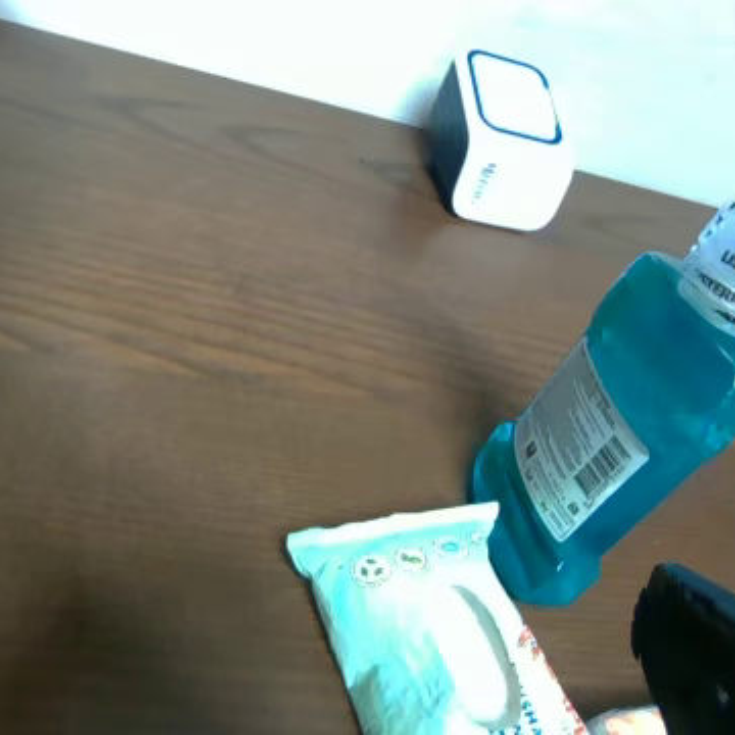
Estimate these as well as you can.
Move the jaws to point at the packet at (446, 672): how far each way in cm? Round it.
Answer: right 4 and down 10
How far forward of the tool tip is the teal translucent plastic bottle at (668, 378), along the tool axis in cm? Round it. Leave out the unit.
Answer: 12
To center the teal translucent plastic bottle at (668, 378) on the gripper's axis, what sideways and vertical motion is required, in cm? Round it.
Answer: right 11 and down 2
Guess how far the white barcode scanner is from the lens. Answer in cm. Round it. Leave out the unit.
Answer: 46
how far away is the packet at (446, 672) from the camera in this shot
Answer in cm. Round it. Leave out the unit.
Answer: 20
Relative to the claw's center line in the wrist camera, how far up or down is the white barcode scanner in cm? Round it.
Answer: up 1
